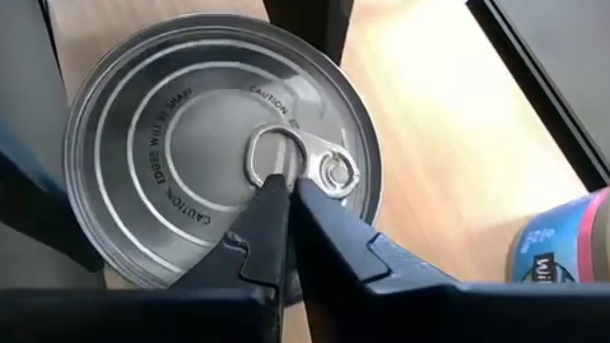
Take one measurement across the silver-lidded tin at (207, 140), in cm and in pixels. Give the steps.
Real span ≈ 8.1 cm
Edges: (67, 184), (357, 94)
Apparent span = sqrt((357 - 67)^2 + (184 - 94)^2) = 304 px
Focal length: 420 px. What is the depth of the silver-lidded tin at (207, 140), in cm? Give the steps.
Distance = focal length * real span / apparent span = 420 * 8.1 / 304 = 11.2 cm
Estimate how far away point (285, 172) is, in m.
0.110
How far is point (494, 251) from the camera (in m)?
0.152
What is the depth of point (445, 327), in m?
0.038
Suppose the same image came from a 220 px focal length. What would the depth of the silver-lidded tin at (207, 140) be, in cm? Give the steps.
Distance = focal length * real span / apparent span = 220 * 8.1 / 304 = 5.9 cm
